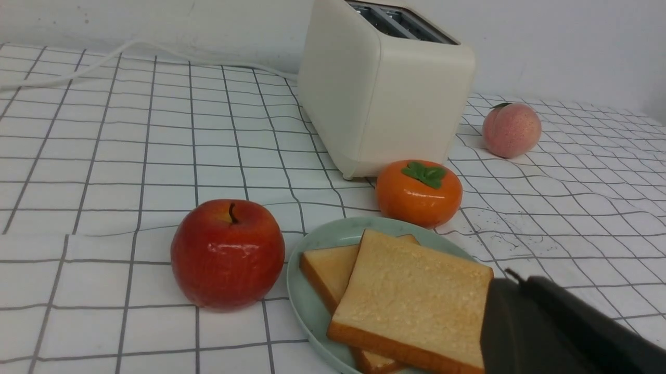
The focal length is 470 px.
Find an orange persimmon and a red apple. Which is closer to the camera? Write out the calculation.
Orange persimmon: pixel (419, 191), depth ≈ 45.1 cm
Red apple: pixel (227, 254), depth ≈ 30.5 cm
Depths: 30.5 < 45.1
Closer to the camera: red apple
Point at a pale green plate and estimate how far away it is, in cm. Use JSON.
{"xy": [312, 244], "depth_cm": 41.1}
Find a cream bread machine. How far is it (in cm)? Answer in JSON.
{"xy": [385, 93], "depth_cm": 44.9}
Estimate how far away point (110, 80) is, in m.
0.615
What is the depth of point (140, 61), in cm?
69.0
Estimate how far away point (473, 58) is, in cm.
46.8
